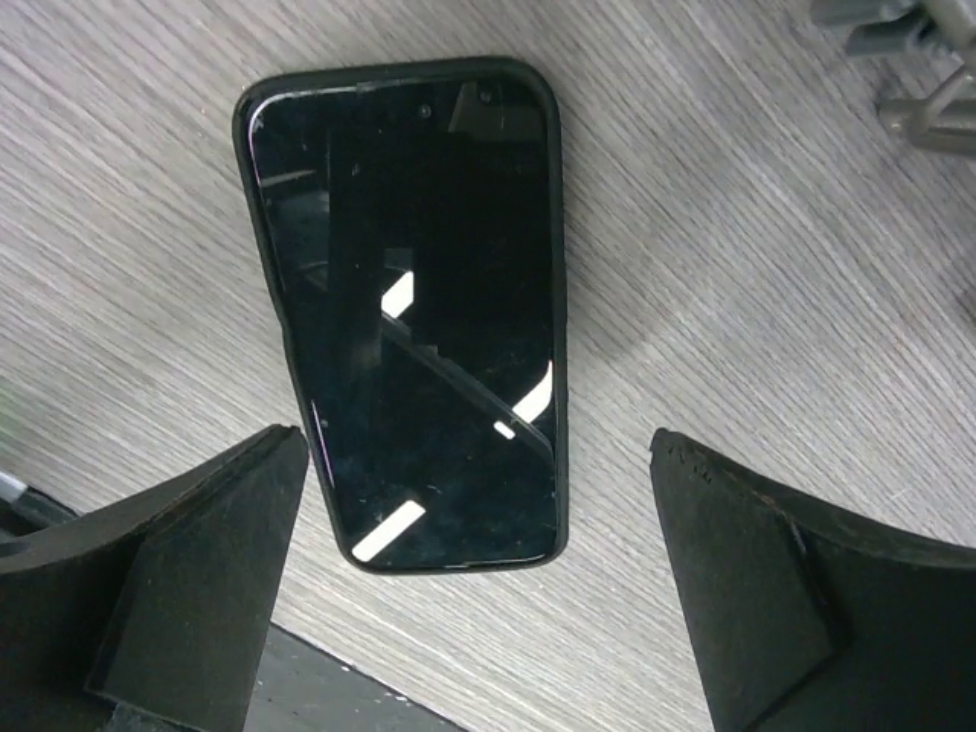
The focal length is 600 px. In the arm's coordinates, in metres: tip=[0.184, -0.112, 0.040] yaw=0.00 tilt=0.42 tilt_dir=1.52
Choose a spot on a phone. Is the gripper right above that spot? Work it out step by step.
Phone: pixel (404, 183)
Spot straight below the gripper: (474, 399)
Offset right in the picture ≈ -0.016 m
Offset up in the picture ≈ 0.059 m
Picture right, in the arm's axes = (cos(yaw), sin(yaw)) = (cos(0.00), sin(0.00)) = (1.000, 0.000)
Picture up, in the arm's axes = (-sin(yaw), cos(yaw)) = (0.000, 1.000)
Move = offset right * picture right + offset up * picture up = -0.016 * (1.000, 0.000) + 0.059 * (0.000, 1.000) = (-0.016, 0.059) m
Target = tip + move = (0.184, -0.112) + (-0.016, 0.059) = (0.168, -0.053) m
Length of the move = sqrt((-0.016)^2 + 0.059^2) = 0.061 m
Lined up (within 0.02 m)? 0.061 >= 0.02, so no
